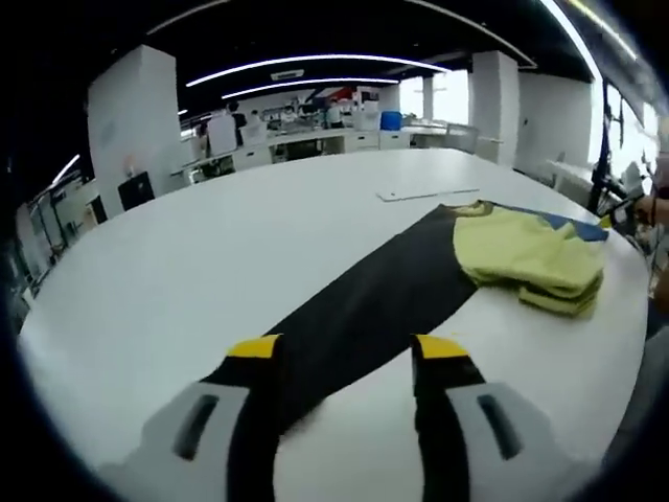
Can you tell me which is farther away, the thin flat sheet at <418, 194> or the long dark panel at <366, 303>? The thin flat sheet is farther.
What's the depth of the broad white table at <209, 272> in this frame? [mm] Looks like 280 millimetres.
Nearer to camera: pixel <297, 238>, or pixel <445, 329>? Pixel <445, 329> is the nearer one.
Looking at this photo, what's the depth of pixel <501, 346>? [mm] I'd estimate 155 millimetres.
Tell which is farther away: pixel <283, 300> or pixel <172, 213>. The farther one is pixel <172, 213>.
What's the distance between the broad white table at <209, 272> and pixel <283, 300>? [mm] That's roughly 142 millimetres.
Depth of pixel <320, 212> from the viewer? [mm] Looks like 417 millimetres.
